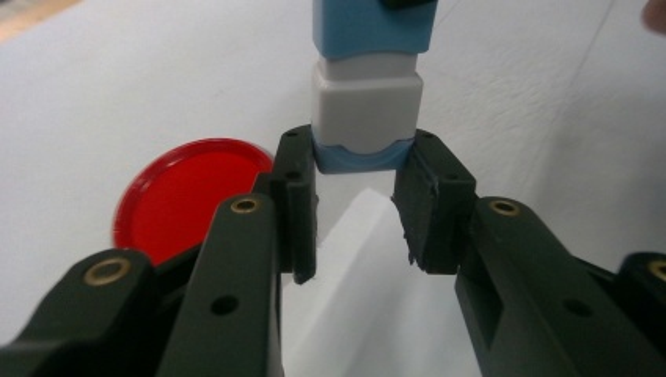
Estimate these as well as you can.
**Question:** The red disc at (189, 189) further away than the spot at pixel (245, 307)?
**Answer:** yep

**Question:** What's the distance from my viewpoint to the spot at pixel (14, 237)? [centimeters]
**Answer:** It's roughly 16.7 centimeters from the lens.

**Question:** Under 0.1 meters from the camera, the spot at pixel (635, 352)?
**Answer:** yep

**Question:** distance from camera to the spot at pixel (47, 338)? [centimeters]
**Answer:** Depth: 4.3 centimeters.

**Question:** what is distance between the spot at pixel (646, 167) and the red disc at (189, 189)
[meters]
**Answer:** It comes to 0.216 meters.

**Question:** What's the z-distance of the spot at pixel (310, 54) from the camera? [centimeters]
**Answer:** About 23.3 centimeters from the camera.

